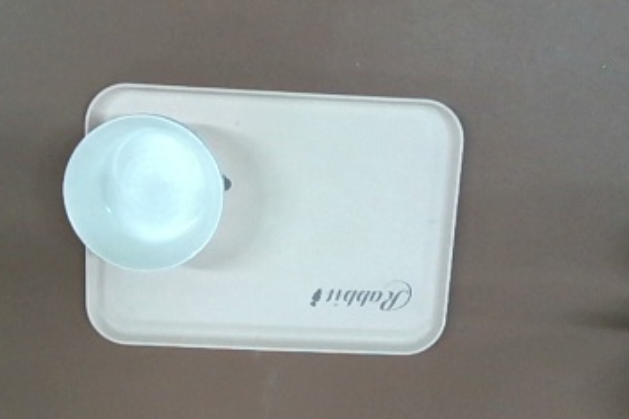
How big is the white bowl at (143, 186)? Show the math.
Actual size ≈ 11.8 cm
Edges: (65, 192), (223, 192)
Size in pixels = 223 − 65 = 158 px
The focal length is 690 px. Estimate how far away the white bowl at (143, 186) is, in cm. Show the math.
Depth = focal length × actual size ÷ size in pixels = 690 × 11.8 ÷ 158 = 51.5 cm
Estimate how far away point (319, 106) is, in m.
0.56
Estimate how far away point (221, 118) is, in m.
0.56
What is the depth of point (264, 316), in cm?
59.4
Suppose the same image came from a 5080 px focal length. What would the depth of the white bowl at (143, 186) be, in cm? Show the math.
Depth = focal length × actual size ÷ size in pixels = 5080 × 11.8 ÷ 158 = 379.4 cm
